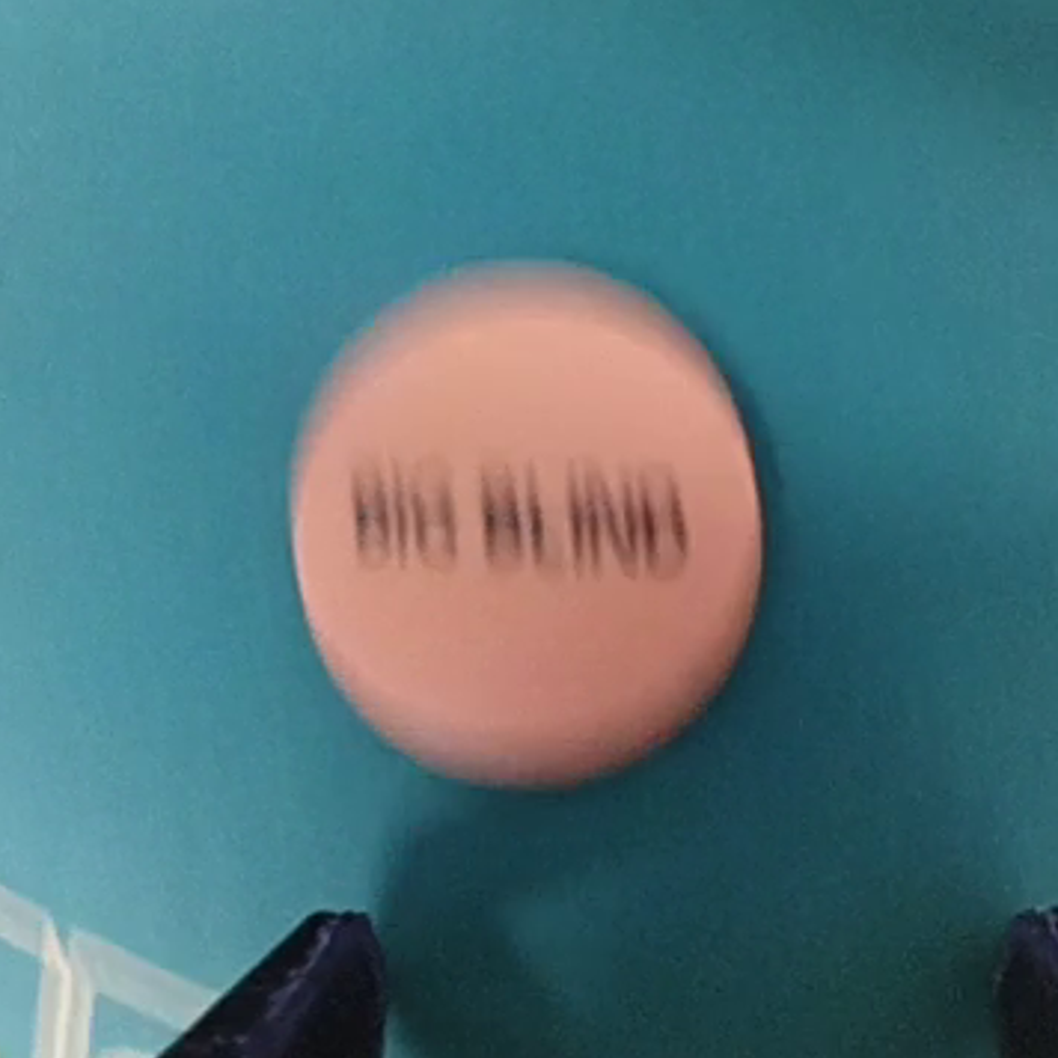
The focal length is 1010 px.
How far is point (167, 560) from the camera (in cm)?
10.5
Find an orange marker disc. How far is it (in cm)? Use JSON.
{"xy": [524, 497], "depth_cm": 10.3}
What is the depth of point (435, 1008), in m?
0.095
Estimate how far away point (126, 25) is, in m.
0.119
